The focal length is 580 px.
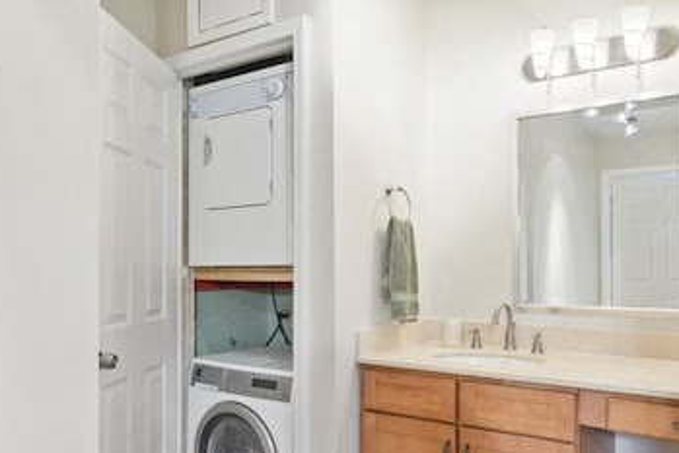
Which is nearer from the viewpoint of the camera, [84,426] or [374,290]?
[84,426]

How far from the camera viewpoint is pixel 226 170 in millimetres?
2505

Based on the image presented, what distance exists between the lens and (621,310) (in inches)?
86.8

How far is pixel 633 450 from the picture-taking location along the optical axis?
2.10 metres

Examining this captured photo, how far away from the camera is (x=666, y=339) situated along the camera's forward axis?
2091 millimetres

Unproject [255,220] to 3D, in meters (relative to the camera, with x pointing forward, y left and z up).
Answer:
(2.40, 0.34, 0.02)

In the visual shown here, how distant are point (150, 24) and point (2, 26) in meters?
1.85

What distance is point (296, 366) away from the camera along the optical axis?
2180mm

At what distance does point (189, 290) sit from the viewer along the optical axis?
2.62 m

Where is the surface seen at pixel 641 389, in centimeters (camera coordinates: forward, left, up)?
(163, -89, -48)

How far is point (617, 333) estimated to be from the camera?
2.20 meters

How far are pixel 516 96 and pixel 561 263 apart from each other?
752 mm

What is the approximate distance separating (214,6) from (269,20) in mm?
320

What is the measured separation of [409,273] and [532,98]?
0.93 metres

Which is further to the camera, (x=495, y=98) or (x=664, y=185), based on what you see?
(x=495, y=98)

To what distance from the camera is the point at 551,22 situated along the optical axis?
2446 millimetres

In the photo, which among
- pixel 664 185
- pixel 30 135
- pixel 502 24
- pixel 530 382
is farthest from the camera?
pixel 502 24

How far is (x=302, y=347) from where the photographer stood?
2162mm

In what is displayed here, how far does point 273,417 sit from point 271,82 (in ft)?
4.38

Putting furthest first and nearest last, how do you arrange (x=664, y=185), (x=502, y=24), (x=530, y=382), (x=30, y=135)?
1. (x=502, y=24)
2. (x=664, y=185)
3. (x=530, y=382)
4. (x=30, y=135)

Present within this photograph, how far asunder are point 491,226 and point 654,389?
109 centimetres

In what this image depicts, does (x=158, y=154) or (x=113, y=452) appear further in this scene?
(x=158, y=154)

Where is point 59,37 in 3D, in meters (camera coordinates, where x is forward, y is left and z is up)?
(1.18, 0.54, 0.36)
